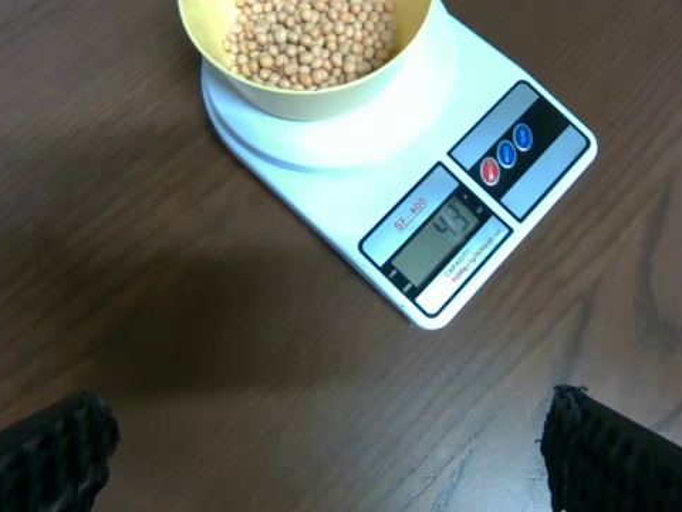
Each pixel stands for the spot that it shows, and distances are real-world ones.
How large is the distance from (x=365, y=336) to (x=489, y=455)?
0.282 feet

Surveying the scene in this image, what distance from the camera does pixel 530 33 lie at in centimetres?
30.5

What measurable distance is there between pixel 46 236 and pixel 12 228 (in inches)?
0.85

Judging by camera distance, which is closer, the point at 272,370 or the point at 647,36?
the point at 272,370

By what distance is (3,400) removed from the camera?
235mm

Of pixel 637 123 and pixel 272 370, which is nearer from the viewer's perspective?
pixel 272 370

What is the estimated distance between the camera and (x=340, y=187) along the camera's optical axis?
0.250 m

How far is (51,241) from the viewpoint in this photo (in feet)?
0.851

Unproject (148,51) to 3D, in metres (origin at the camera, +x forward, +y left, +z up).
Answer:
(0.296, 0.125, 0.133)

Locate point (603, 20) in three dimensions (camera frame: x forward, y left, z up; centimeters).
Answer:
(30.9, -17.5, 15.7)

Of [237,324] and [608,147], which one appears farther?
[608,147]

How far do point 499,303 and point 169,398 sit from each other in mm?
183

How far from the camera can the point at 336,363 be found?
24.3 cm

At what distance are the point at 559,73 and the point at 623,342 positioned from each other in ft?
0.560

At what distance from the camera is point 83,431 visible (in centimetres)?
8.8

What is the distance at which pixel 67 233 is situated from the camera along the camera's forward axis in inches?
10.27

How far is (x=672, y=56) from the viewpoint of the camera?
302mm

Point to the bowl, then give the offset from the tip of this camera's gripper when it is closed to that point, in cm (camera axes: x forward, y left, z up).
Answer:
(300, 98), offset (10.3, 1.5, 10.1)
